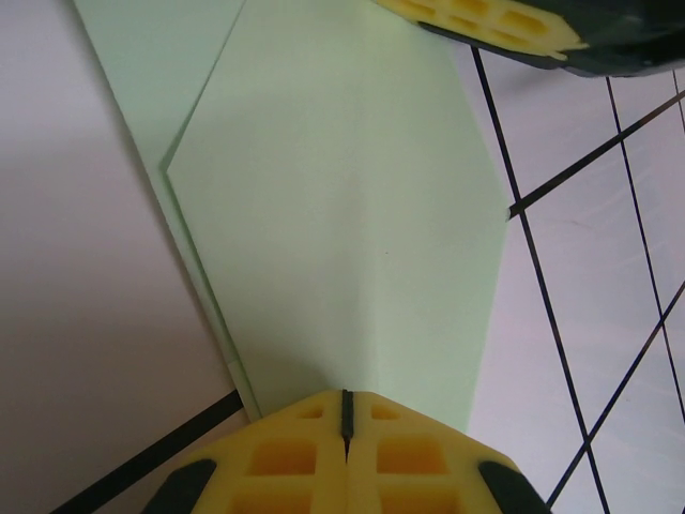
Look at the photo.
Estimate how far the paper at <343, 214> lies from pixel <56, 433> in the physical scene. Report lengths in millimetres. Digits only. -> 69
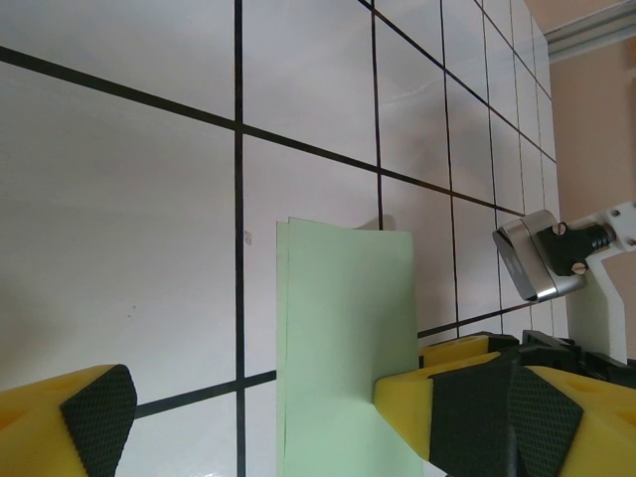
Estimate how far pixel <24, 75> lies from the sheet at <343, 338> in the physical scene. Report lengths in millimetres. Digits only. -> 158
